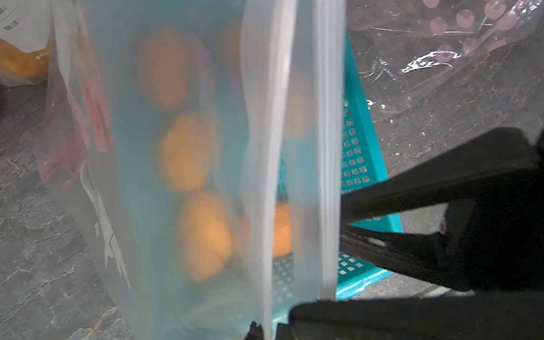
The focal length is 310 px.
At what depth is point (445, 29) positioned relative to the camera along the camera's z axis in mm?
511

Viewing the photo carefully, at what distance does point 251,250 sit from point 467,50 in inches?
22.83

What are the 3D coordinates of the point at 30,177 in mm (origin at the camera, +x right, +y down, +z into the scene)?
(-272, 8, 354)

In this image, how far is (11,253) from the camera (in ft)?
1.119

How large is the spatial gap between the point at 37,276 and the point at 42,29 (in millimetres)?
241

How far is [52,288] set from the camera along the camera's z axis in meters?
0.347

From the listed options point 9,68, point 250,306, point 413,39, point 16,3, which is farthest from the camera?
point 413,39

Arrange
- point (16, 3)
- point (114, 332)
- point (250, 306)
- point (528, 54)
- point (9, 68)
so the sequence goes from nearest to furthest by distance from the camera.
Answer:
point (250, 306) → point (16, 3) → point (9, 68) → point (114, 332) → point (528, 54)

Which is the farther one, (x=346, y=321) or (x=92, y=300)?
(x=92, y=300)

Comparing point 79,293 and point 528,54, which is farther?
point 528,54

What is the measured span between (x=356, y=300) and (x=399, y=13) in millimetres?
504

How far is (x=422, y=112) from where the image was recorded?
0.496 m

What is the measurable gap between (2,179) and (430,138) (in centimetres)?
57.1

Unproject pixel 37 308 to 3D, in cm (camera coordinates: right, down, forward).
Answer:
(-25.4, 14.1, 34.1)

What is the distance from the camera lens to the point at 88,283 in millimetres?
356

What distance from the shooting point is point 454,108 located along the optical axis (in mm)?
515

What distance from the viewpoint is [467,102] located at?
1.718ft

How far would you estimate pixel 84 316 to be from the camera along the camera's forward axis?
35.1 centimetres

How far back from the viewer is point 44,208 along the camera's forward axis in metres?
0.354

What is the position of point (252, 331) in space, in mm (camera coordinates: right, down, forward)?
(-6, 44, 92)

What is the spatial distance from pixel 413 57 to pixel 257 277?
0.498 m

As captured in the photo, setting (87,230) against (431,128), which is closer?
(87,230)

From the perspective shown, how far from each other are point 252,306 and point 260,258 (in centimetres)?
1.3
